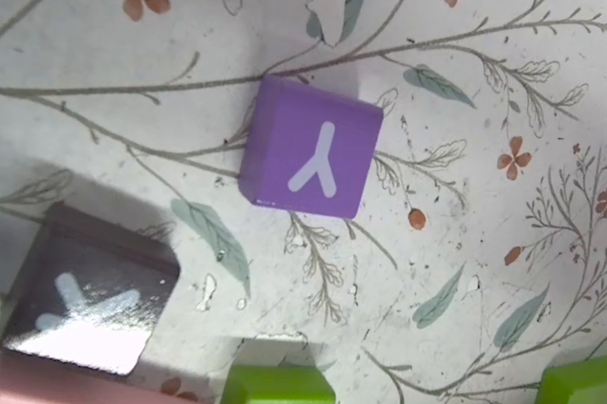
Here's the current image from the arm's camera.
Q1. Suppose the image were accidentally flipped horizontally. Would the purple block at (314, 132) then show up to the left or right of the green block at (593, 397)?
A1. right

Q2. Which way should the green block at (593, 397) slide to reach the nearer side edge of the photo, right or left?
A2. right

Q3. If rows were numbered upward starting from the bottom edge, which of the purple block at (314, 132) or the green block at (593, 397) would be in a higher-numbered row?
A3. the purple block

